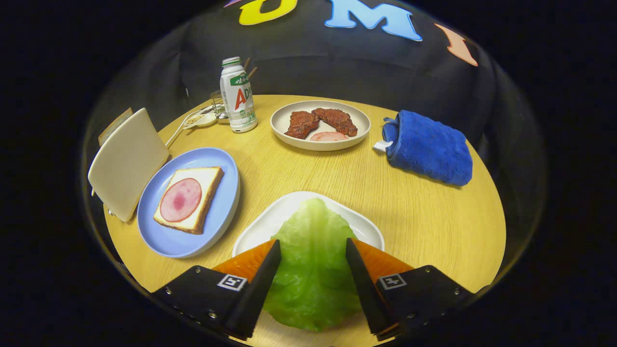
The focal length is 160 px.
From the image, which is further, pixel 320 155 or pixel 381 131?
pixel 381 131

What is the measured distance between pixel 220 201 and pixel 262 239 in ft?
0.273

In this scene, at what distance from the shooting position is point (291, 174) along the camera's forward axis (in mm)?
229

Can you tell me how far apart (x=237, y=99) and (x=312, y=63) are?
37.5cm

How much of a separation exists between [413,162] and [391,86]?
41.6cm

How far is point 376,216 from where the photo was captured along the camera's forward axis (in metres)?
0.180

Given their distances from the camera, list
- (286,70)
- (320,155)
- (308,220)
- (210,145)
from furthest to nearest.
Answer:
(286,70) → (210,145) → (320,155) → (308,220)

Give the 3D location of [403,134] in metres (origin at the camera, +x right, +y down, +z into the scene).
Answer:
(0.139, -0.080, 0.206)

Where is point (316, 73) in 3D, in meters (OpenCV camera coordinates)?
(0.011, -0.442, 0.452)

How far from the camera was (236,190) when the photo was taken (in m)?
0.166

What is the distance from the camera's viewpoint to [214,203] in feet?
0.583

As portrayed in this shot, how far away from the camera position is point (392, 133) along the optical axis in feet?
0.883

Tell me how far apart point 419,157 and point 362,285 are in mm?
220

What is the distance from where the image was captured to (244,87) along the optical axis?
23.4cm

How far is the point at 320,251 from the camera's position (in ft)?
0.442

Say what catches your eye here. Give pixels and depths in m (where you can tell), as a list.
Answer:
- cream toaster (126, 161)
- wooden table (414, 212): 0.181 m
- lettuce leaf (312, 270): 0.121 m
- round ham slice (181, 199): 0.154 m
- blue plate (221, 164): 0.220 m
- white tray (270, 224): 0.167 m

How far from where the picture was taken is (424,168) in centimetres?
21.0
